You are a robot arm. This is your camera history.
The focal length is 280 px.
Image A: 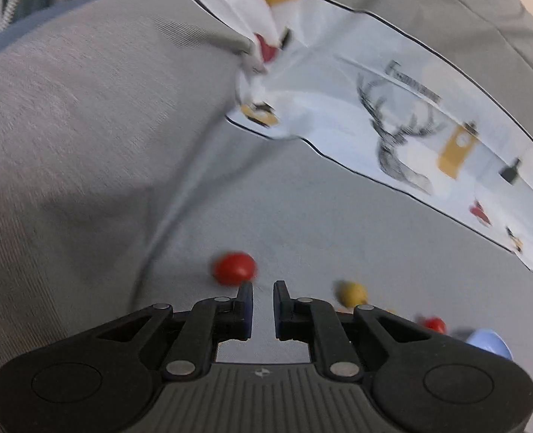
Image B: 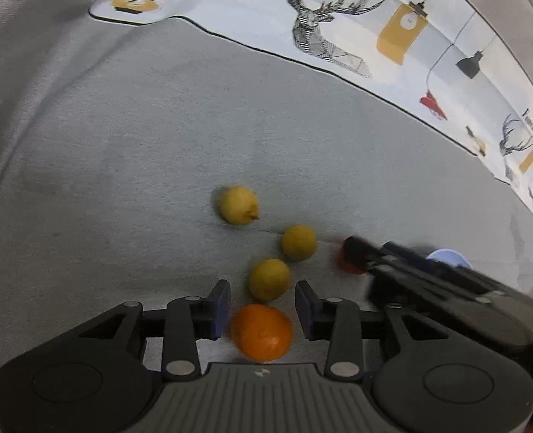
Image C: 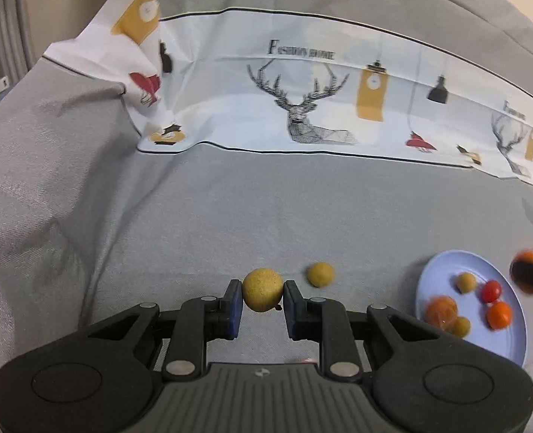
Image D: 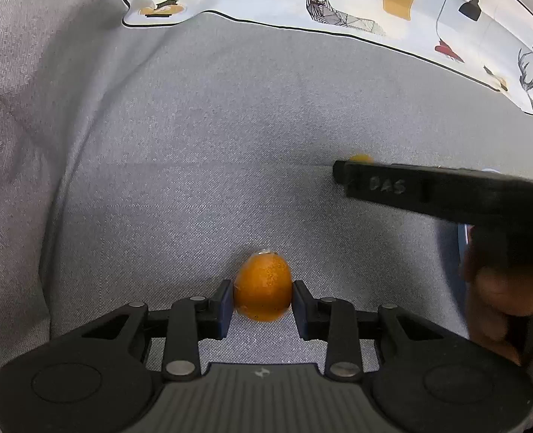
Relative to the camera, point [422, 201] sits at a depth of 0.11 m.
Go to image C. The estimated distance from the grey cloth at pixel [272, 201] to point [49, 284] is 0.26 m.
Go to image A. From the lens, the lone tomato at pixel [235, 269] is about 0.22 m away.
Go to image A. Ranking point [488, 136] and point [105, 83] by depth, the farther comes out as point [488, 136].
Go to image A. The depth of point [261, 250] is 0.26 m.
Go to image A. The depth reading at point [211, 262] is 0.24 m.
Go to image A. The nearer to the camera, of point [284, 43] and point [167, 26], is point [167, 26].
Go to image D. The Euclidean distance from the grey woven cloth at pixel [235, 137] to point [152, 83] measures 0.10 m.
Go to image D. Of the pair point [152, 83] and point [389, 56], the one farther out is point [389, 56].
